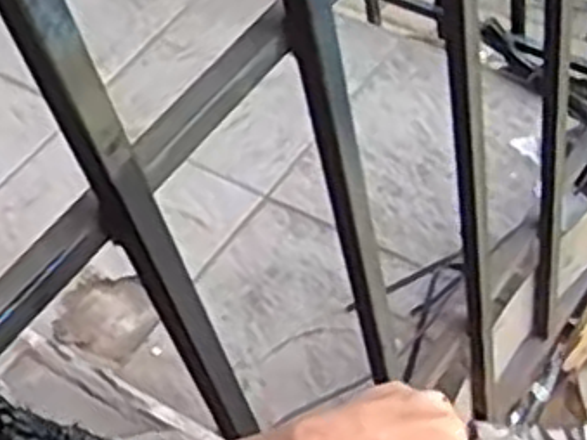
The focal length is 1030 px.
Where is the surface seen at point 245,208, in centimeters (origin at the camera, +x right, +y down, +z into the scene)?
(-5.3, -1.2, 117.7)

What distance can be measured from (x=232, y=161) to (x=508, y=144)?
1.049 ft

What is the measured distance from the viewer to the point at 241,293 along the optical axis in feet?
3.625

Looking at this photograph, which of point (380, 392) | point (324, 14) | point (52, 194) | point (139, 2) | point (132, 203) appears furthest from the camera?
point (139, 2)

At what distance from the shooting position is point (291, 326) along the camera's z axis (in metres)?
1.072

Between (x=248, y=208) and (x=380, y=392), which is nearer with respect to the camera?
(x=380, y=392)

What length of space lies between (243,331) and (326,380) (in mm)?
113

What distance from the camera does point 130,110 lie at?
1.326 meters

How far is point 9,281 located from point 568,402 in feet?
2.148

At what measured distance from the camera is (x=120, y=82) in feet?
4.455

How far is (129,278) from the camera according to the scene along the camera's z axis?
1.150m

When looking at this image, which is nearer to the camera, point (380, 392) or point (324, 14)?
point (380, 392)

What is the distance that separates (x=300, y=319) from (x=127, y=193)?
710 millimetres

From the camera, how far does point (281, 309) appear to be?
1.087 meters

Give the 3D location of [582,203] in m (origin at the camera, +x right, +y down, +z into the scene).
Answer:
(0.308, -0.018, 1.082)

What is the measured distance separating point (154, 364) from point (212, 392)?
60.6 centimetres

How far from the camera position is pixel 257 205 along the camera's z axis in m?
1.175

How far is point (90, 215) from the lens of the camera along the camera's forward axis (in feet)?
1.291

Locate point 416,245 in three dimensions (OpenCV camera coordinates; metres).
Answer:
(0.132, 0.027, 1.110)

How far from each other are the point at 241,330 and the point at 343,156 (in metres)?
0.604

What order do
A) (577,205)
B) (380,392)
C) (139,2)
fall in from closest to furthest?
(380,392), (577,205), (139,2)

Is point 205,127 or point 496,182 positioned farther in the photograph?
point 496,182

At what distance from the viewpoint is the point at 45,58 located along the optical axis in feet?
1.076
